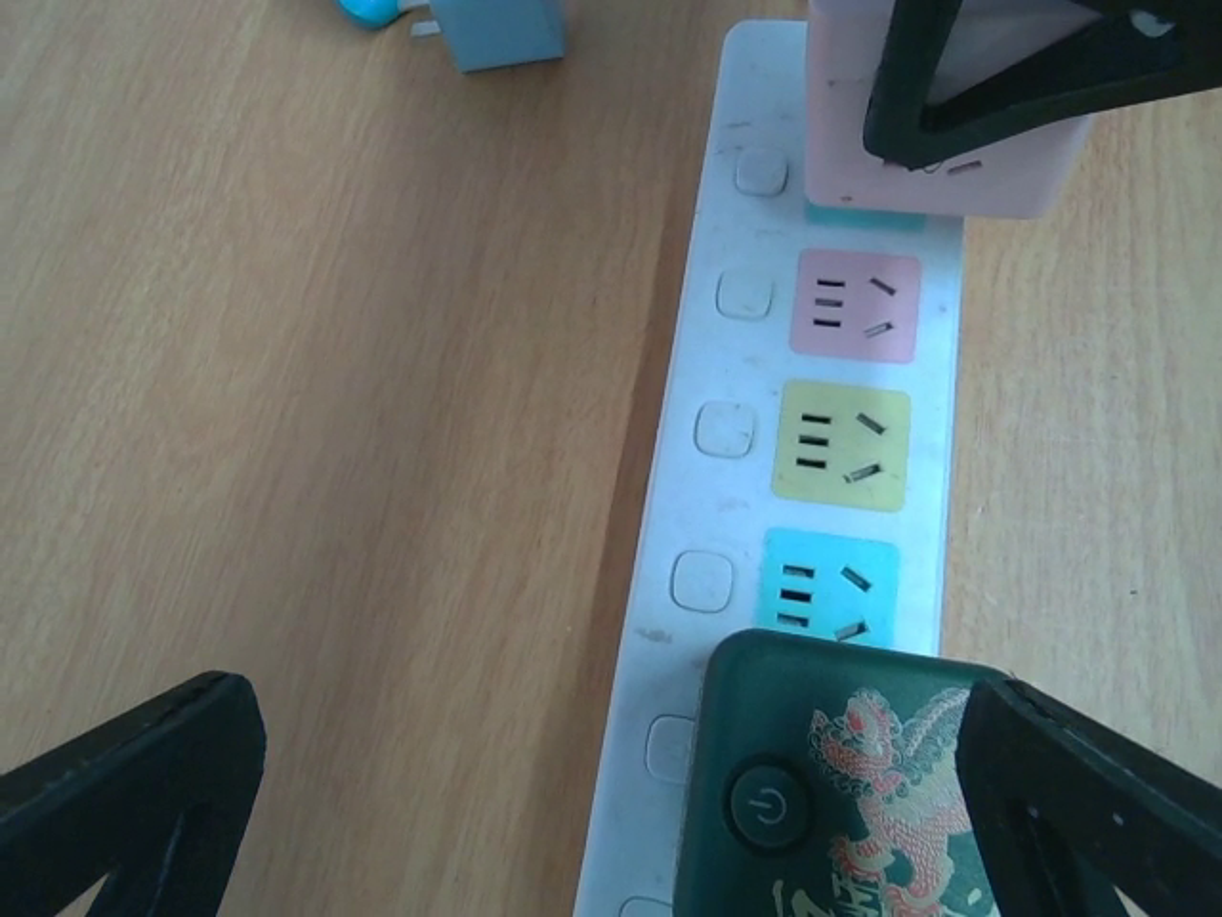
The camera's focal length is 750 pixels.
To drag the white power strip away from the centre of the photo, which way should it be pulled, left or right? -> Right
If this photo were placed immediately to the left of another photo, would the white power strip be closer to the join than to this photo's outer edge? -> Yes
